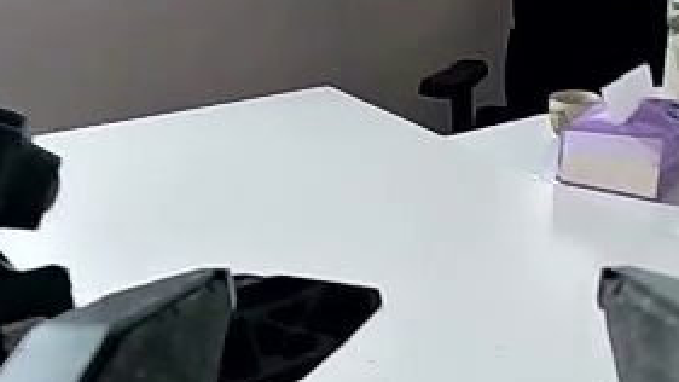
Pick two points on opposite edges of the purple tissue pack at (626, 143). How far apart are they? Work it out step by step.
Actual size ~ 7.5 cm
Edge pixels: (618, 191), (633, 110)
Size in pixels = sqrt((633 - 618)**2 + (191 - 110)**2) = 82 px
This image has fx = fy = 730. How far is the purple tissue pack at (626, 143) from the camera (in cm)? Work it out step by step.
Depth = focal length * actual size / size in pixels = 730 * 7.5 / 82 = 66.8 cm
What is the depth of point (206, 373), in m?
0.100
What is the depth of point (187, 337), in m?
0.093
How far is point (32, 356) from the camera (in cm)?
7.5
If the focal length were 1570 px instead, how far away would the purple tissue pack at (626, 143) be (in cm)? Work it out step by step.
Depth = focal length * actual size / size in pixels = 1570 * 7.5 / 82 = 143.6 cm
